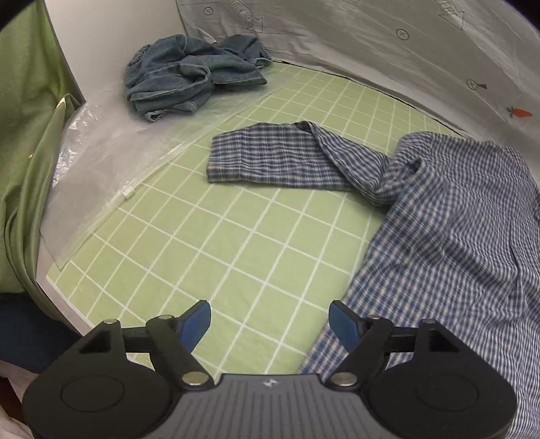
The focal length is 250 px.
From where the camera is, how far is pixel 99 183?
0.300m

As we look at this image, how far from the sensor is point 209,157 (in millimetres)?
316

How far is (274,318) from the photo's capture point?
0.227m

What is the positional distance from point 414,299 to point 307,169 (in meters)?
0.205

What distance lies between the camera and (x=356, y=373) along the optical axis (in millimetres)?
60

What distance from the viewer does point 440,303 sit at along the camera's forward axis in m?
0.230

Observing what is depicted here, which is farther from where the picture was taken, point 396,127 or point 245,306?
point 396,127

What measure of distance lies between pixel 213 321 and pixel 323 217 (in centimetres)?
16.6

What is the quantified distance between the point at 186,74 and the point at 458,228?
0.490 m

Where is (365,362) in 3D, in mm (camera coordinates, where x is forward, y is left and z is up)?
(65, -29, -37)

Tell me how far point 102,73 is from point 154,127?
25.7 cm

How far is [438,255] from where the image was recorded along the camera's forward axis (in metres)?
0.248

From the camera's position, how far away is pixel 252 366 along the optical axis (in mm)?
203

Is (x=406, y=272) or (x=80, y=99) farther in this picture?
(x=80, y=99)

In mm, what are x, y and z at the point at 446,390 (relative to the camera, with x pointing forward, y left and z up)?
(43, -46, -39)

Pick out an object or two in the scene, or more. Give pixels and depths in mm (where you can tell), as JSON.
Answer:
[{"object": "clear plastic bag", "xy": [111, 176]}, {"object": "green grid mat", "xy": [236, 243], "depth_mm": 263}, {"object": "blue checked shirt", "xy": [456, 216], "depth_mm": 255}]

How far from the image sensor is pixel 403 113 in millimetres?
431
